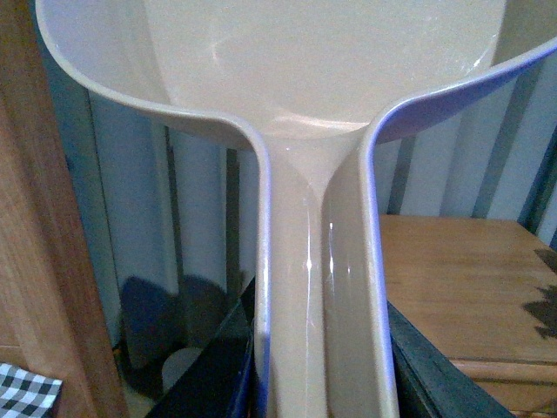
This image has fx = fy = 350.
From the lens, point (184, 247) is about 81.5 centimeters away.
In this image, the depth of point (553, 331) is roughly 47.9 centimeters.
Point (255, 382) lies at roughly 7.2 centimeters from the camera.
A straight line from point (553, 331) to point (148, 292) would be 81.9 centimeters long.
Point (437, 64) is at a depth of 16.2 centimeters.
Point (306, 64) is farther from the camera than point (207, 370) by 10.8 centimeters.
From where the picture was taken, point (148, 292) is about 88.0 centimeters away.
